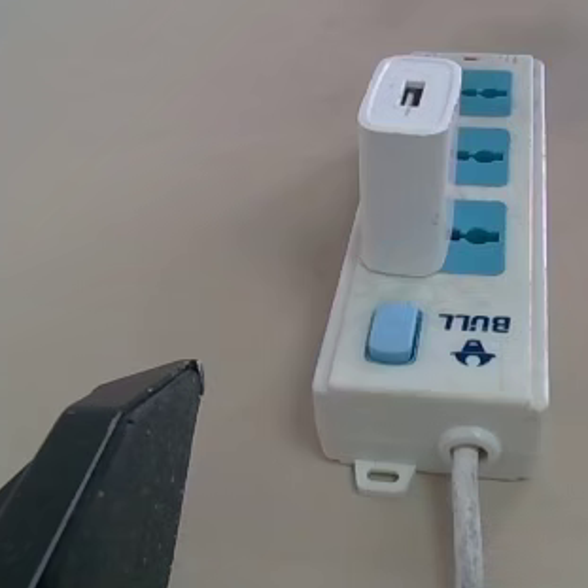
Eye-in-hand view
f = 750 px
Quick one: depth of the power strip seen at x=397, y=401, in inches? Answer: That's 6.9 in.
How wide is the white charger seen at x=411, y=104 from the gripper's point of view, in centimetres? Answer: Something like 2.2 cm.
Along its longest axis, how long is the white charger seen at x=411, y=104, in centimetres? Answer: My estimate is 5.6 cm.
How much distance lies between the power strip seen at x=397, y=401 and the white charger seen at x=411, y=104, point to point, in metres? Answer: approx 0.070 m
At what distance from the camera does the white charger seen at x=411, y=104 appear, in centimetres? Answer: Around 17.6 cm.
